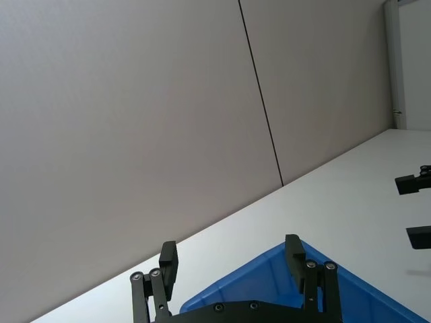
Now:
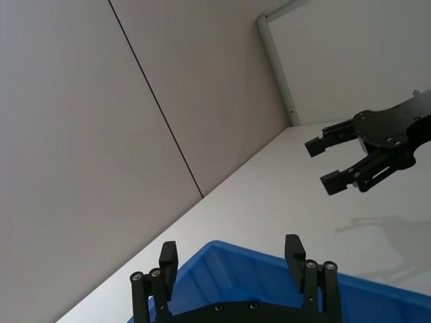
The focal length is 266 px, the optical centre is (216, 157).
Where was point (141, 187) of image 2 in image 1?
[229, 164]
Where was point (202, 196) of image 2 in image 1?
[282, 184]
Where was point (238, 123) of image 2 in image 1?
[334, 117]
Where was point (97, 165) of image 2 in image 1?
[196, 138]
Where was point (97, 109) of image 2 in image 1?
[205, 87]
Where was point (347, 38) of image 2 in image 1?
out of view
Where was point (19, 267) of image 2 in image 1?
[127, 210]
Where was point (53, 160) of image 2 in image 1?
[163, 128]
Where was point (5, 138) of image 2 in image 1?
[131, 105]
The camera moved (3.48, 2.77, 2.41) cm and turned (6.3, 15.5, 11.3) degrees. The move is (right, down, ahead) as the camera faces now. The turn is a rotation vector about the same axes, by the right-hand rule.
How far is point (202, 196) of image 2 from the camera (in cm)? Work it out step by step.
Match in image 1: (282, 184)
Lens distortion: small
Corrected for the turn = (282, 184) rotated by (-6.3, -15.5, -11.3) degrees = (216, 206)
Shift in x = 216 - 202 = 14 px
Pixels from centre = 216 - 216 = 0 px
Depth = (focal length · move right - pixels from centre · move ahead) / shift = (266 · 3.48 - 0 · 2.41) / 14 = (925.68 - 0) / 14 = 925.68 / 14 = 66.1 cm
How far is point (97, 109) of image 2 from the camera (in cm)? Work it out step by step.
Match in image 1: (205, 87)
Lens distortion: small
Corrected for the turn = (205, 87) rotated by (-6.3, -15.5, -11.3) degrees = (120, 125)
Shift in x = 120 - 97 = 23 px
Pixels from centre = 120 - 216 = -96 px
Depth = (focal length · move right - pixels from centre · move ahead) / shift = (266 · 3.48 - (-96) · 2.41) / 23 = (925.68 - (-231.36)) / 23 = 1157.04 / 23 = 50.3 cm
